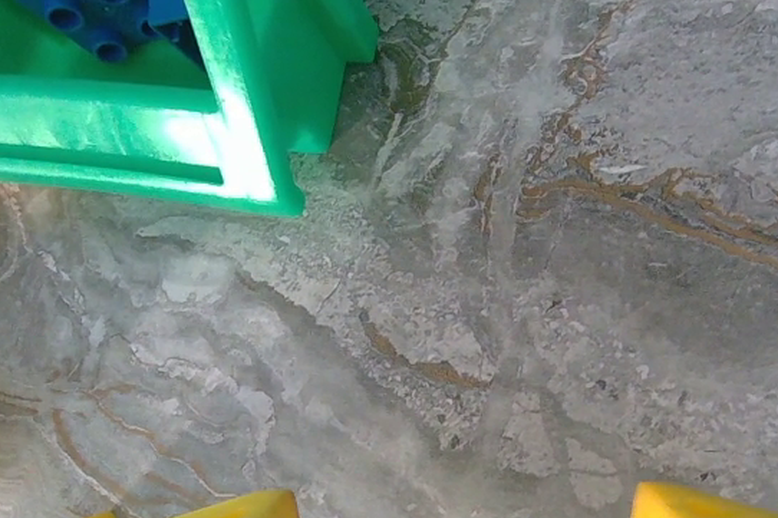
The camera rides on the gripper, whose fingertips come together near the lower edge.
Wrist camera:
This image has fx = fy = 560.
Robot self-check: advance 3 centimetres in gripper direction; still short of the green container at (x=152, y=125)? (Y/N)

Y

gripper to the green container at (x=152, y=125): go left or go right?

left

